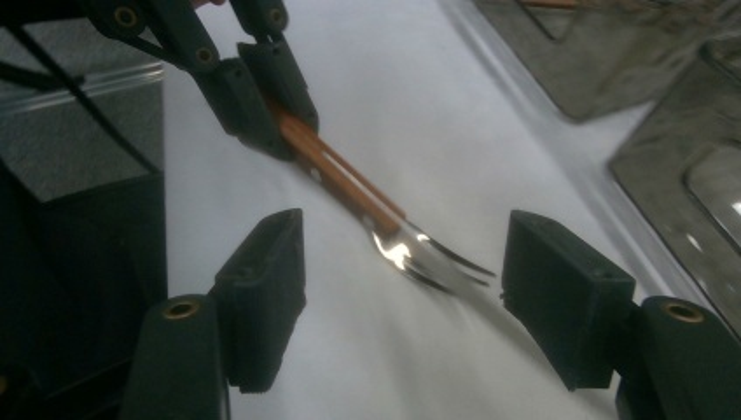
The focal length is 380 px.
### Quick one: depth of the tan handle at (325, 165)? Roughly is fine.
Somewhere near 0.15 m.

